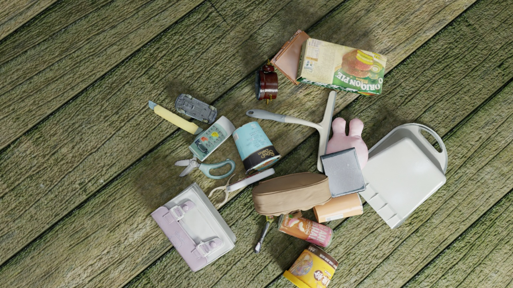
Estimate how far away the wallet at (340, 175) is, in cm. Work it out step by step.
Edge pixels: (337, 151), (349, 194)
Physical size across the view ~ 11.9 cm
Apparent size = sqrt((349 - 337)**2 + (194 - 151)**2) = 45 px
Focal length ~ 370 px
Distance from the camera = focal length * physical size / apparent size = 370 * 11.9 / 45 = 97.8 cm
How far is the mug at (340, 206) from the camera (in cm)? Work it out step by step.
Edge pixels: (314, 213), (362, 202)
Physical size across the view ~ 13.6 cm
Apparent size = sqrt((362 - 314)**2 + (213 - 202)**2) = 49 px
Distance from the camera = focal length * physical size / apparent size = 370 * 13.6 / 49 = 102.7 cm
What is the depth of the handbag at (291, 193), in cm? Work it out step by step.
Edge pixels: (253, 201), (329, 186)
Physical size across the view ~ 20.6 cm
Apparent size = sqrt((329 - 253)**2 + (201 - 186)**2) = 77 px
Distance from the camera = focal length * physical size / apparent size = 370 * 20.6 / 77 = 99.0 cm
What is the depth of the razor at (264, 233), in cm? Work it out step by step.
Edge pixels: (272, 215), (254, 252)
Physical size across the view ~ 11.4 cm
Apparent size = sqrt((272 - 254)**2 + (252 - 215)**2) = 41 px
Distance from the camera = focal length * physical size / apparent size = 370 * 11.4 / 41 = 102.9 cm
